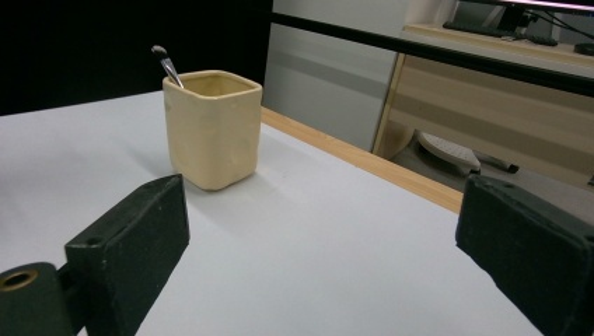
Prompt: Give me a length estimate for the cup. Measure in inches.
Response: About 5.4 inches.

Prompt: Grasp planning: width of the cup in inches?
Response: About 3.8 inches.

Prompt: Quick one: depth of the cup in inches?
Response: About 11.0 inches.

